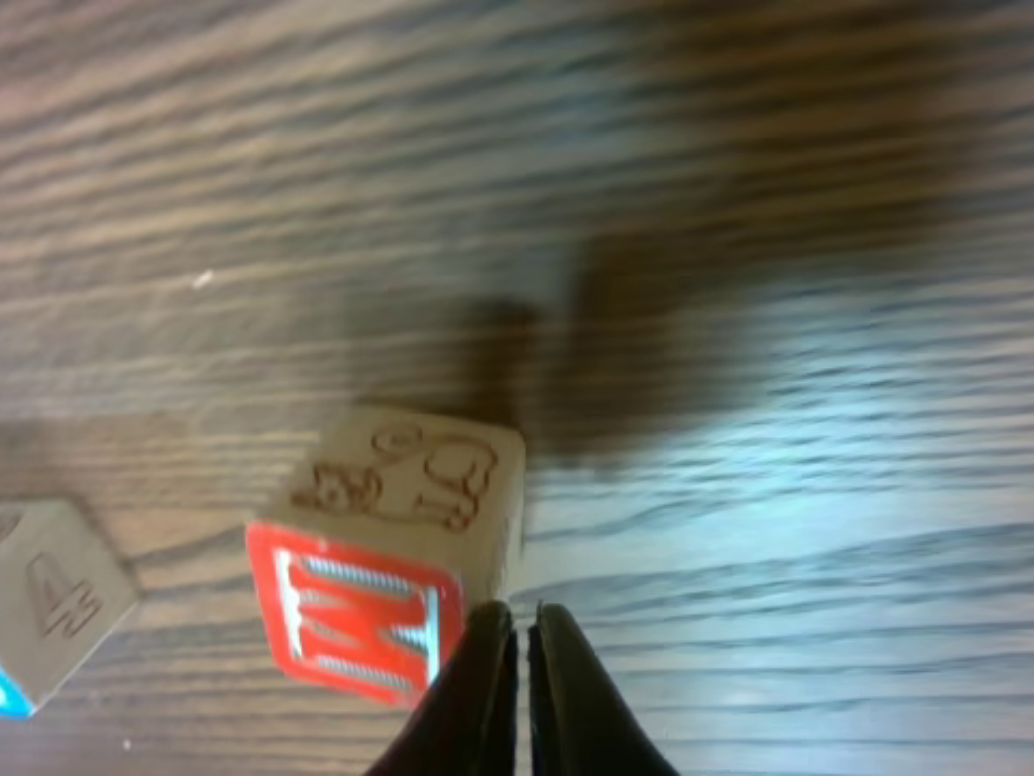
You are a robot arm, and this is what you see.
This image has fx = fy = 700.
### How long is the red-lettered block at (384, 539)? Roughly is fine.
0.05 m.

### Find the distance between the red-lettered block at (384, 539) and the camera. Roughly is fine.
0.09 m.

